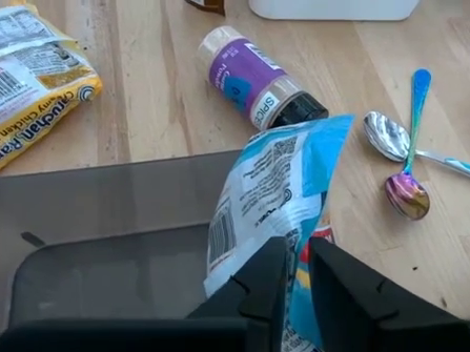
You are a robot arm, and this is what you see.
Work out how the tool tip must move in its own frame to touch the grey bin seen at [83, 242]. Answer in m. Using the gripper's own axes, the move from the fingertips to the grey bin seen at [83, 242] is 0.133 m to the left, 0.057 m down and 0.107 m forward.
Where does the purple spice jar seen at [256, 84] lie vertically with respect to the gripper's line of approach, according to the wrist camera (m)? For the arm to point straight at the purple spice jar seen at [256, 84], its up/down shift in the gripper's own frame is 0.042 m up.
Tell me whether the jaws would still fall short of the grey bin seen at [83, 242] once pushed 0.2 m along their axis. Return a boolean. false
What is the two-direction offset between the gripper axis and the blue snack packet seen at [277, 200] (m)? Lining up the fingers on the blue snack packet seen at [277, 200] means moving them 0.005 m to the left and 0.011 m up.
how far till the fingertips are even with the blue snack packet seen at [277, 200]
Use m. Depth-wise, along the approach, the blue snack packet seen at [277, 200] lies in front of the fingers by 0.015 m.
